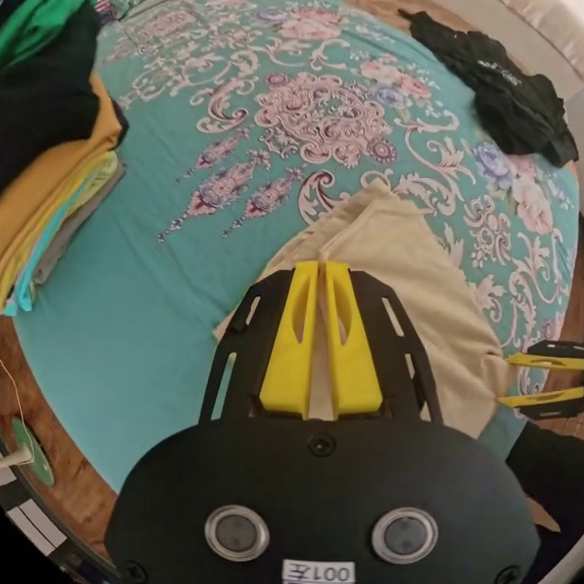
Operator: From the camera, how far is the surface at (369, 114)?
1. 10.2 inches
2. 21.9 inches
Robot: 1
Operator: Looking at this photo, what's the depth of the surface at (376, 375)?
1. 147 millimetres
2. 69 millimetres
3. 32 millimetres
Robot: 2
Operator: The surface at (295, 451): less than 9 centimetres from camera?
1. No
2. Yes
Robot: 2
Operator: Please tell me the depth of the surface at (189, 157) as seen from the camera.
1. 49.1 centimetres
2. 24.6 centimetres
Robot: 2
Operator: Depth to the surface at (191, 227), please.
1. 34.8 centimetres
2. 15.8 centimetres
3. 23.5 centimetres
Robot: 3
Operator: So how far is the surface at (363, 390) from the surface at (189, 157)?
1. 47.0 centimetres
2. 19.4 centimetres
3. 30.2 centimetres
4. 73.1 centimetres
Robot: 3
